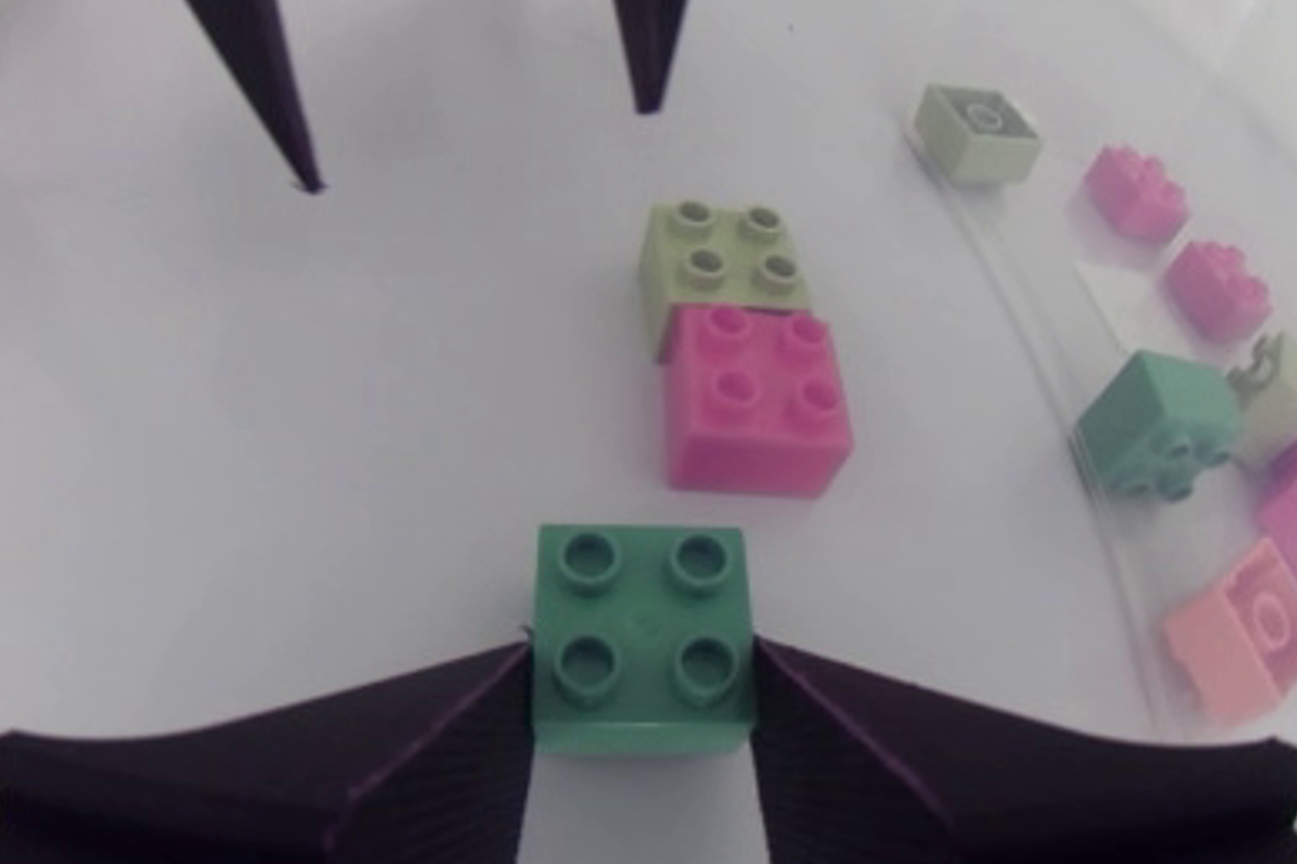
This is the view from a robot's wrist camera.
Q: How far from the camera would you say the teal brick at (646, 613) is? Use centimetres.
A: 10.6 centimetres
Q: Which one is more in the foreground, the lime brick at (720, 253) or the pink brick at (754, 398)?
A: the pink brick
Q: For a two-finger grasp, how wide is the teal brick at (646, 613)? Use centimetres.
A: 3.0 centimetres
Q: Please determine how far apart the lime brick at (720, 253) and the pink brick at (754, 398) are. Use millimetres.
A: 38 millimetres
